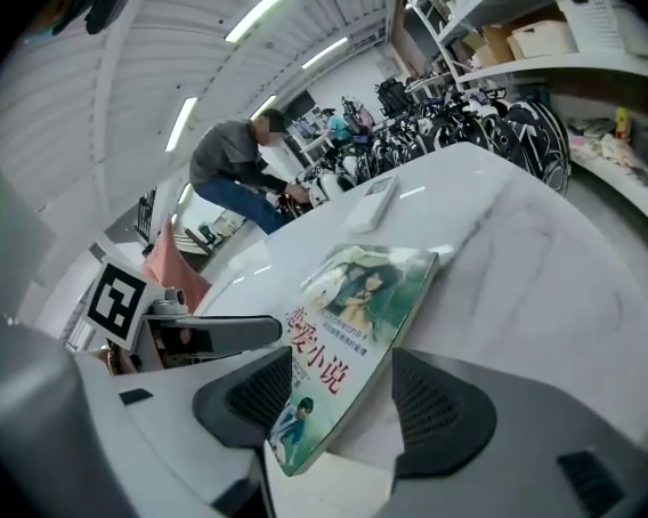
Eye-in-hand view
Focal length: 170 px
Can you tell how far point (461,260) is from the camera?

Around 5.0 inches.

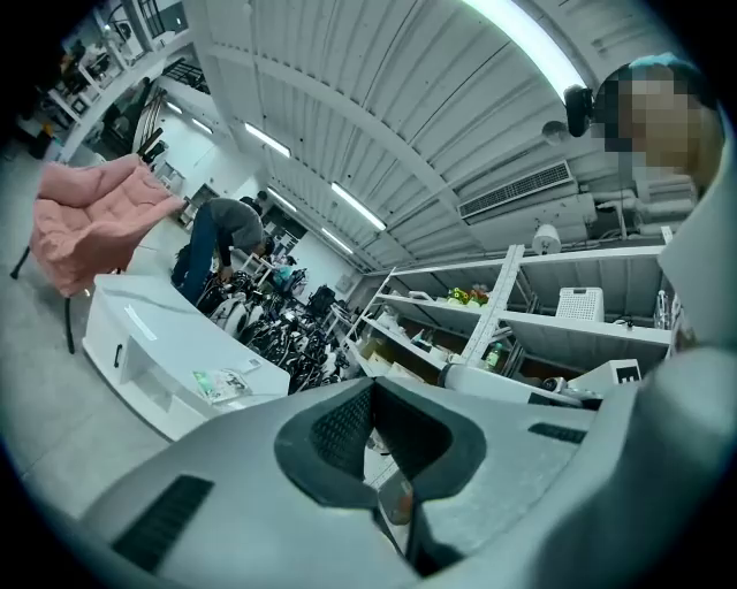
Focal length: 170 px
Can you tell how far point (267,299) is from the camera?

Around 103.8 inches.

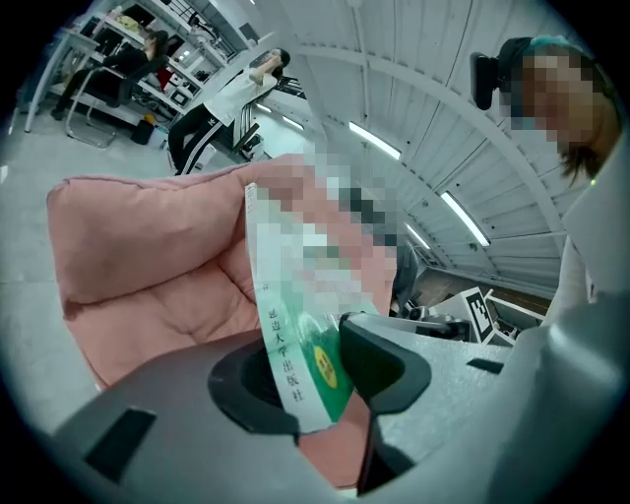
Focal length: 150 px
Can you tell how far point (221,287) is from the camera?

Around 12.9 inches.

